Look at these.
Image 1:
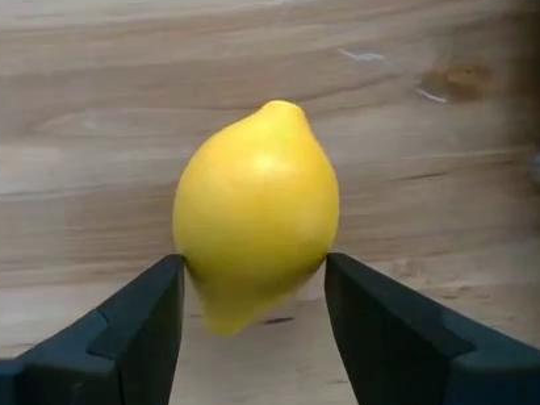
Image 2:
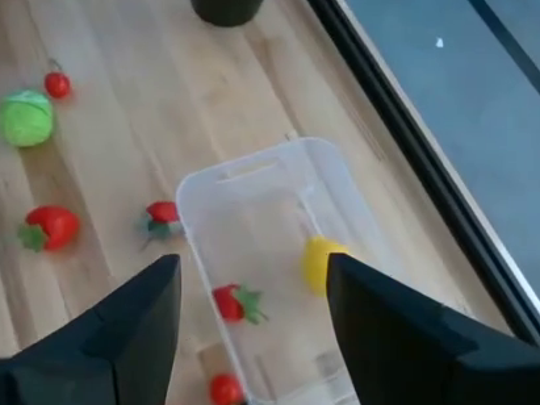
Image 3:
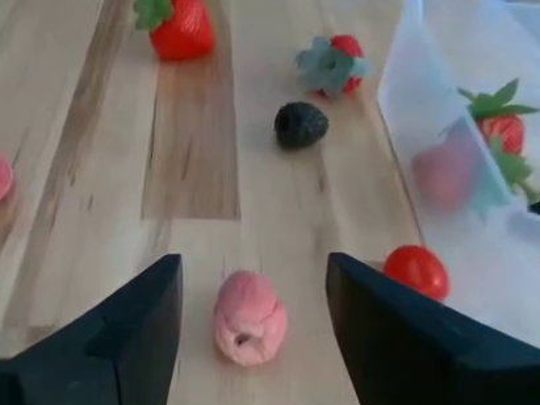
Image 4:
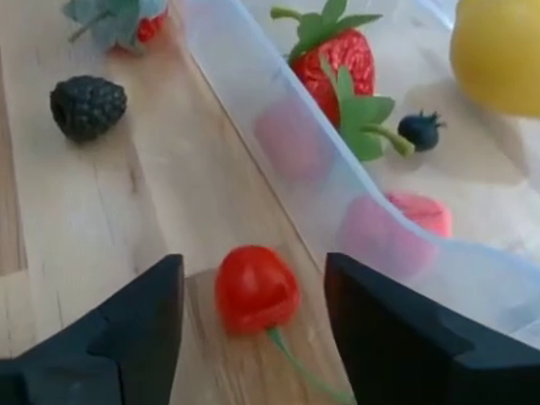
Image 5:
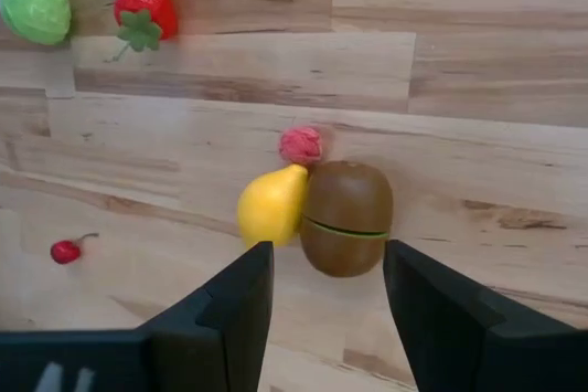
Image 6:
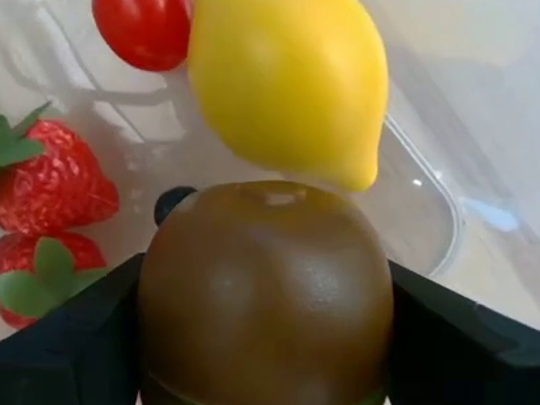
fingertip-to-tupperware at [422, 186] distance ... 6.4 cm
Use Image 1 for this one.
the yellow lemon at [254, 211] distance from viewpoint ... 10.2 cm
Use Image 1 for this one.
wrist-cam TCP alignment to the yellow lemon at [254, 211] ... 0.2 cm to the left and 1.7 cm up
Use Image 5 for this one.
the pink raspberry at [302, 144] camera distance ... 21.2 cm
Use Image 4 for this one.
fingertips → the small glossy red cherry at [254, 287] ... 1.0 cm
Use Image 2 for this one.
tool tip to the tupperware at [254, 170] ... 32.2 cm
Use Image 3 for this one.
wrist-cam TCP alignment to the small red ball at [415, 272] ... 6.3 cm to the right and 2.5 cm down
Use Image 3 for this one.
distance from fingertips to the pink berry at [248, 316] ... 3.2 cm
